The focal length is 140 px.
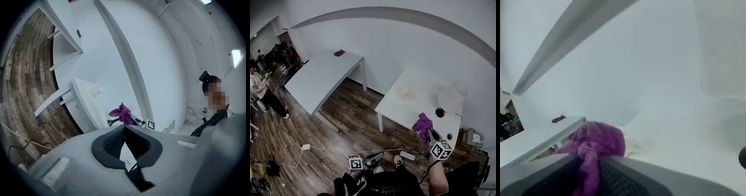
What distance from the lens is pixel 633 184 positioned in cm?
7.7

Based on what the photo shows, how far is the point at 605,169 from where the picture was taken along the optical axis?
0.100m

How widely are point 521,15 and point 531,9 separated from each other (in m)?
0.274

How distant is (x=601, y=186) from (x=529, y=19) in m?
1.322

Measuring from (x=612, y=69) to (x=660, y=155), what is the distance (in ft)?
1.809

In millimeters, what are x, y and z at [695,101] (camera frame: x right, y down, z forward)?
(327, 17, 609)

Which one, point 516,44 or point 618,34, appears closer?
point 618,34

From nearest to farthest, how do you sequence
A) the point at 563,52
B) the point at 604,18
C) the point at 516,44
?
the point at 604,18
the point at 563,52
the point at 516,44

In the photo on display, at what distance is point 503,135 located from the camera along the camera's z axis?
242.6 cm

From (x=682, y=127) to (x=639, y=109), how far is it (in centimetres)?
32.6

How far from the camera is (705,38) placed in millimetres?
211

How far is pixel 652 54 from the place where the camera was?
2.110 feet

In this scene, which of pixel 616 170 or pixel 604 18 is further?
pixel 604 18

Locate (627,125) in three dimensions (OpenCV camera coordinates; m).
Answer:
(0.025, 0.140, 0.702)

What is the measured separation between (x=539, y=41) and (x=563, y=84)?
0.458 metres

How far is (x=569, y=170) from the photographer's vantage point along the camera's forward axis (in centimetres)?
9.1

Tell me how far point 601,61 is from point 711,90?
703mm

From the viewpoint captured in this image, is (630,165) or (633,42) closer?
(630,165)

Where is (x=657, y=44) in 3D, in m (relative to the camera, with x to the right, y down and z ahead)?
(0.163, -0.237, 0.607)

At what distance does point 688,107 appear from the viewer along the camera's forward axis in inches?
24.89

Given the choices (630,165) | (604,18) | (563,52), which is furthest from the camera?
(563,52)

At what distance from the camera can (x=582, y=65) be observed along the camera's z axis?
944 millimetres

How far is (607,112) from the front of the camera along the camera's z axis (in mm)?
984
